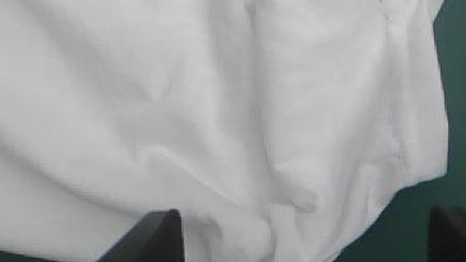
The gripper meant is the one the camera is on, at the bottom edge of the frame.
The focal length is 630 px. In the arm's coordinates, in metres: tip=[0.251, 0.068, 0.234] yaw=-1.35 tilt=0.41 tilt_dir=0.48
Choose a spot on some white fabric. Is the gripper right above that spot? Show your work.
White fabric: at (152, 9)
Where the gripper would land: (328, 180)
Gap right in the picture ≈ -0.080 m
Gap up in the picture ≈ 0.070 m
Picture right, in the arm's axes = (cos(yaw), sin(yaw)) = (cos(-1.35), sin(-1.35)) = (0.219, -0.976)
Picture up, in the arm's axes = (-sin(yaw), cos(yaw)) = (0.976, 0.219)
Move = gap right × picture right + gap up × picture up = -0.080 × (0.219, -0.976) + 0.070 × (0.976, 0.219) = (0.051, 0.093) m
New position = tip + move = (0.251, 0.068) + (0.051, 0.093) = (0.302, 0.161) m
Length of the move = √(0.051² + 0.093²) = 0.106 m
Lined up (within 0.02 m)? 0.106 ≥ 0.02, so no
